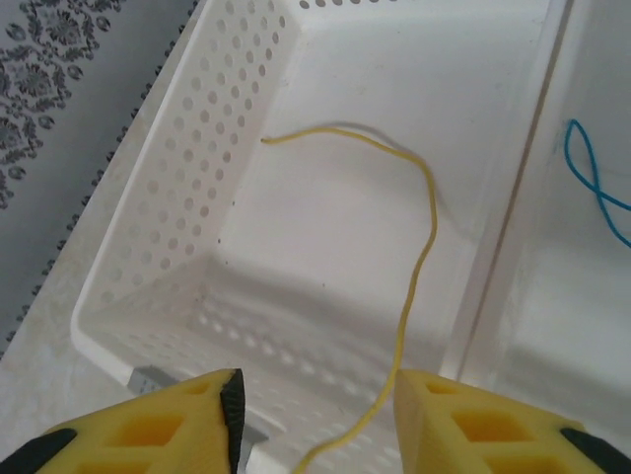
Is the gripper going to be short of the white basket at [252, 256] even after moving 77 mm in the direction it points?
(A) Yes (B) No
A
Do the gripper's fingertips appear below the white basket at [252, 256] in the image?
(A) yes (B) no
A
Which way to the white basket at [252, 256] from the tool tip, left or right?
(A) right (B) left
B
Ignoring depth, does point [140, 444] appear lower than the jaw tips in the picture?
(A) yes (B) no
A
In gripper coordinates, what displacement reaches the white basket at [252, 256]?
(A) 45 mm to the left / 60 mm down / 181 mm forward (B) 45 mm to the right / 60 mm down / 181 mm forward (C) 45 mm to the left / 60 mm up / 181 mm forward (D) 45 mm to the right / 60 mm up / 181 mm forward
A
